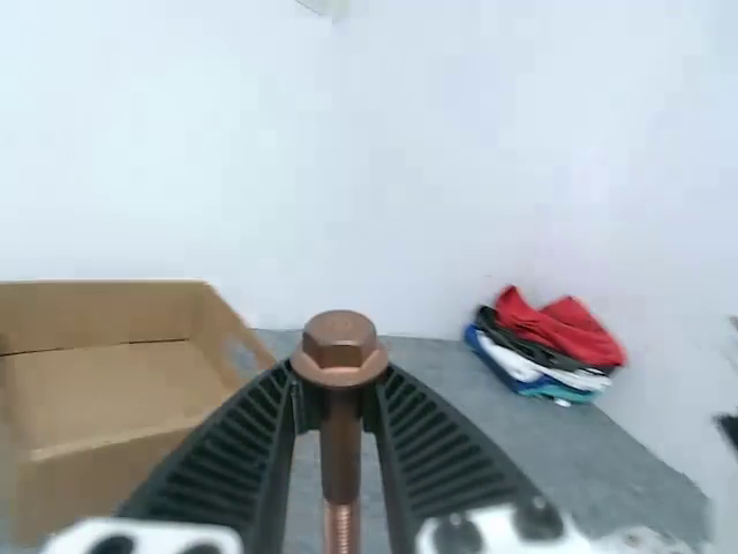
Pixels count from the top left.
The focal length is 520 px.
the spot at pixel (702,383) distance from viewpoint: 67 cm.
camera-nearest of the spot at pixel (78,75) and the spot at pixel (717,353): The spot at pixel (78,75).
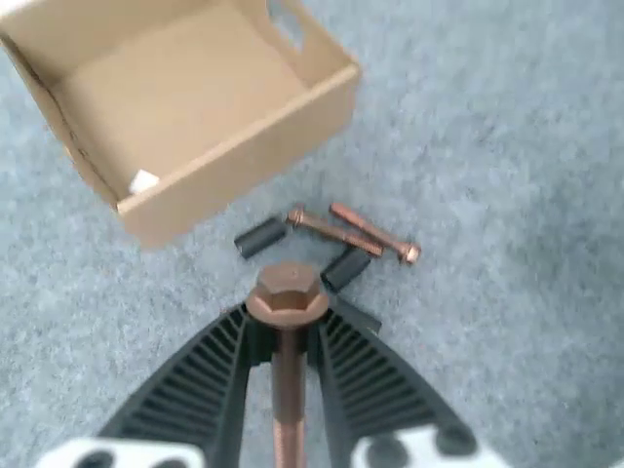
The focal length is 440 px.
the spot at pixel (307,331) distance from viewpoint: 12 cm.
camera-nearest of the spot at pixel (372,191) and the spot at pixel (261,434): The spot at pixel (261,434).
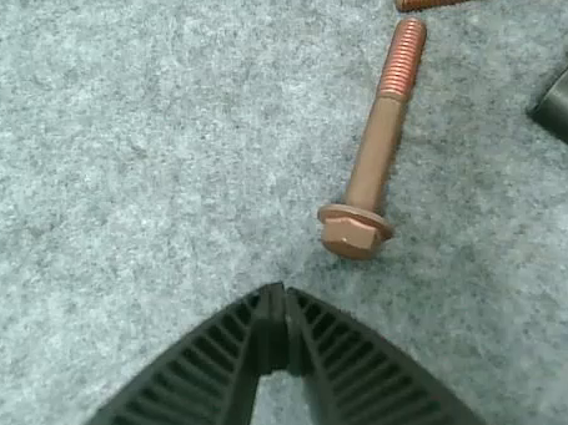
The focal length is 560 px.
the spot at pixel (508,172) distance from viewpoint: 16 cm.
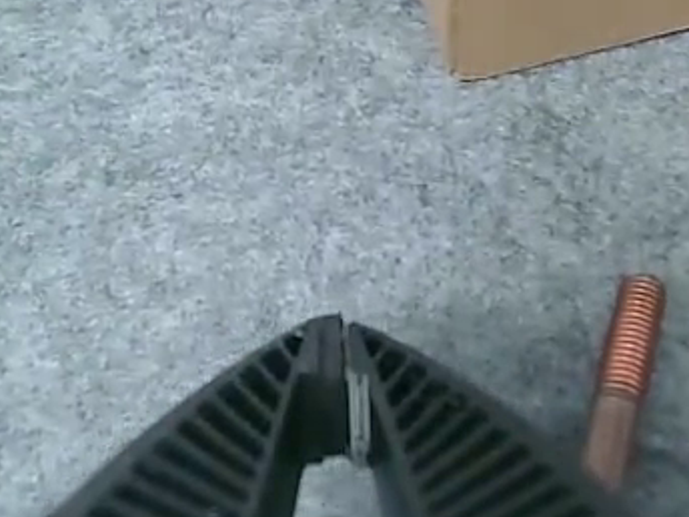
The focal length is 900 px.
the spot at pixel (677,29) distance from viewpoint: 22 cm.
